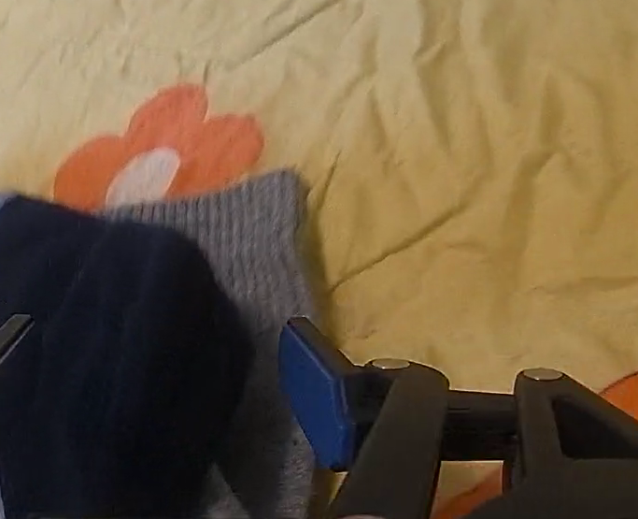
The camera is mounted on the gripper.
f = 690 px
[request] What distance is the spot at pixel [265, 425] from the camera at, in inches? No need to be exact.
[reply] 7 in
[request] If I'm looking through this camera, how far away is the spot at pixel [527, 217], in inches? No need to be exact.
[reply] 8 in
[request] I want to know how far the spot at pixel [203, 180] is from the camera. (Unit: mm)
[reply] 249 mm
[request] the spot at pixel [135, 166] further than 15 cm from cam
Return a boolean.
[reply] true
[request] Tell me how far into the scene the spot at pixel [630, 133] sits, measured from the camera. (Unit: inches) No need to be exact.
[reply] 8 in
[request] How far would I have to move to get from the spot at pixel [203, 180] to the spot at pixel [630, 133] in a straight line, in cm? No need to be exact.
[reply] 15 cm
